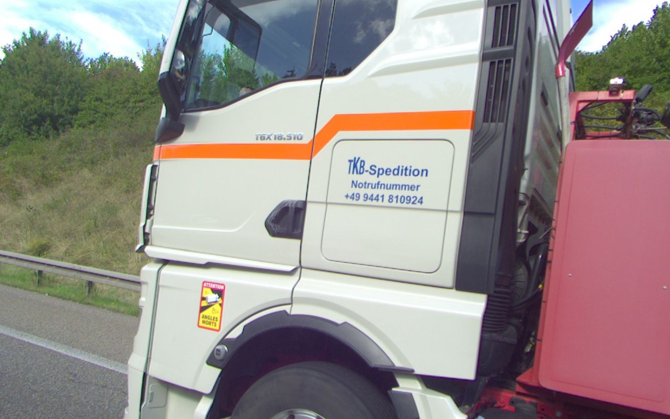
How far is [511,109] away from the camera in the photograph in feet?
7.44

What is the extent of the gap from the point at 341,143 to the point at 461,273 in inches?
33.0

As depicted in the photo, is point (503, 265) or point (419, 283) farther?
point (419, 283)

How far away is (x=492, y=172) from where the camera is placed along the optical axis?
2.27 meters

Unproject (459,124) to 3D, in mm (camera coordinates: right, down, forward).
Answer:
(530, -348, 2358)

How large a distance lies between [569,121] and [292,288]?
156 cm

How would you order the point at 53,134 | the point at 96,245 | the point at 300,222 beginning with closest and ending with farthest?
the point at 300,222 → the point at 96,245 → the point at 53,134

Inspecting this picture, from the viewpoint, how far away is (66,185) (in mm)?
25079

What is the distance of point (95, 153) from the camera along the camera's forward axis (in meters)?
28.9

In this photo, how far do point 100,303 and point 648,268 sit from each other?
11.8 meters

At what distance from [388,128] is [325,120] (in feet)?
1.10

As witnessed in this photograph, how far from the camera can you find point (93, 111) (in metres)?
35.0

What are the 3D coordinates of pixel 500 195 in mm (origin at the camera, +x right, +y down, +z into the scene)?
(684, -52, 2257)

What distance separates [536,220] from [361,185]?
0.78m

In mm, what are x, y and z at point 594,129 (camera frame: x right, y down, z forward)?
(1313, -385, 2825)

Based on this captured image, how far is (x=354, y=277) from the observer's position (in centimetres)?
256

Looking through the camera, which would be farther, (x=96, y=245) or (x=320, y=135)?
(x=96, y=245)

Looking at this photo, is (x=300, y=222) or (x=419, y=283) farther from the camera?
(x=300, y=222)

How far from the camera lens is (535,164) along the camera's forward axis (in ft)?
7.16

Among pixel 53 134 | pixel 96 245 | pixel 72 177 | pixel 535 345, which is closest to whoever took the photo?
pixel 535 345

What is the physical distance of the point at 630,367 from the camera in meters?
2.19

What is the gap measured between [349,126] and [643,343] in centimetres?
155

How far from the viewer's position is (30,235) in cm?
1996
